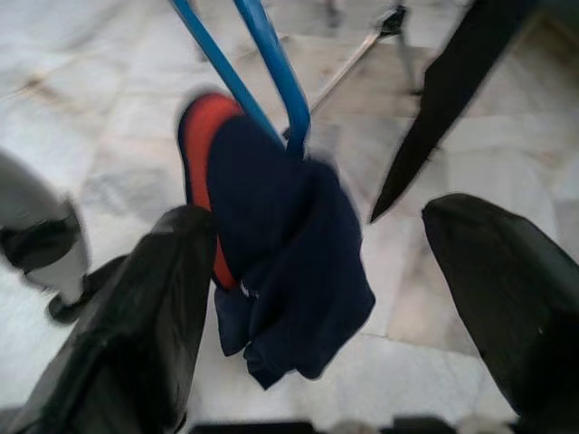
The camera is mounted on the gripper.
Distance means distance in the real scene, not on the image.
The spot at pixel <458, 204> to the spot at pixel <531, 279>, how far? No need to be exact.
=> My estimate is 3 cm.
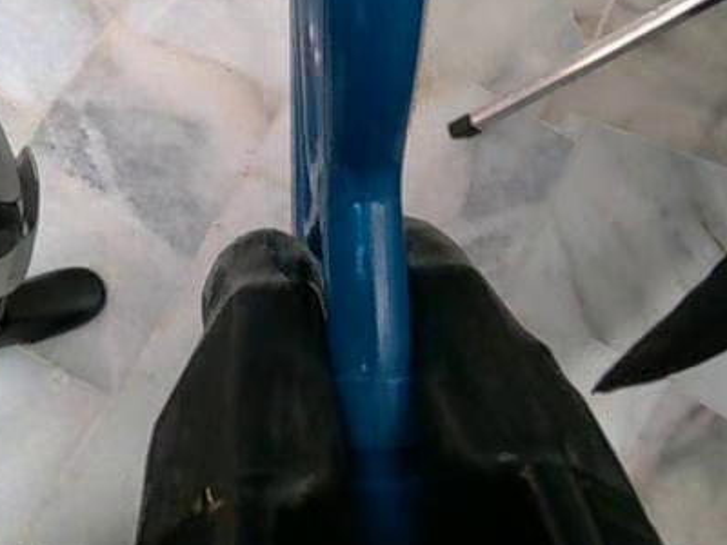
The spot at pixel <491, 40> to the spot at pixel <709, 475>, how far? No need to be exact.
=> My estimate is 61 cm.
